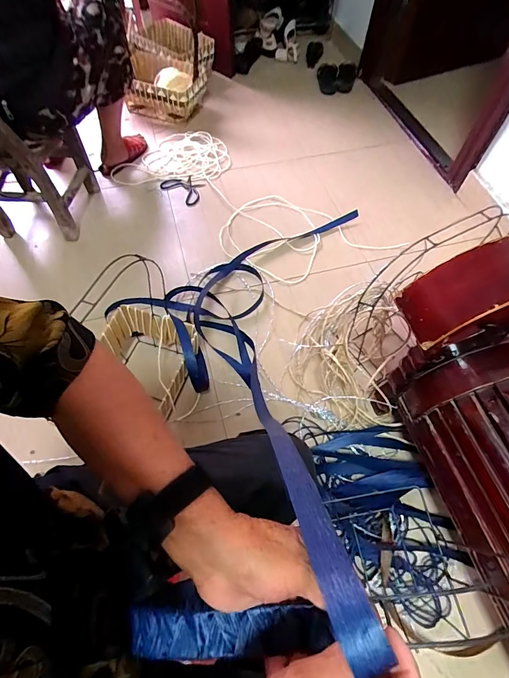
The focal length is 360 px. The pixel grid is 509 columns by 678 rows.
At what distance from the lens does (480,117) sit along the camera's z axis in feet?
4.087

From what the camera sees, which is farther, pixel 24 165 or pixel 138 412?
pixel 24 165

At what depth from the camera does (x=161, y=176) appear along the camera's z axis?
1430 millimetres

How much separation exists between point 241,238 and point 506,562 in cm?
109.5

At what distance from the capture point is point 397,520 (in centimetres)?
82.0

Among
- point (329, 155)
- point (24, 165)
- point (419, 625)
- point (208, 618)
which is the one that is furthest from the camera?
point (329, 155)

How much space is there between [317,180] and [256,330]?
803mm

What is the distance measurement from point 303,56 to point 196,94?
89.6 centimetres

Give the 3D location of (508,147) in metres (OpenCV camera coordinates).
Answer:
(0.859, -0.649, 1.211)

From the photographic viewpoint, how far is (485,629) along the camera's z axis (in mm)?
732

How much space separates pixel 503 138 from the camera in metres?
1.206

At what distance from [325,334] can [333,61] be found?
181.3cm

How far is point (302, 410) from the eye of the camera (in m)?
0.942

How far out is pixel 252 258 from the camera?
4.014 feet

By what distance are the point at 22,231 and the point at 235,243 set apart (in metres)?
0.824

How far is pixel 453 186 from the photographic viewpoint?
1407 mm

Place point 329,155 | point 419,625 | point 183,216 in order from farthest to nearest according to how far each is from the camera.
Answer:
1. point 329,155
2. point 183,216
3. point 419,625

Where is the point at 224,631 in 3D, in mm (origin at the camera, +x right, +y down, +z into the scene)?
(-24, 232, 284)

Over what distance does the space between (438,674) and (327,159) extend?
64.10 inches

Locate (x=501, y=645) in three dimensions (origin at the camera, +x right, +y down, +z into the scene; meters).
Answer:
(0.483, 0.598, 0.700)

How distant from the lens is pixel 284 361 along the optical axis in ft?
3.418

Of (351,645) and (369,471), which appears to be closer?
(351,645)

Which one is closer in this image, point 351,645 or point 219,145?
point 351,645
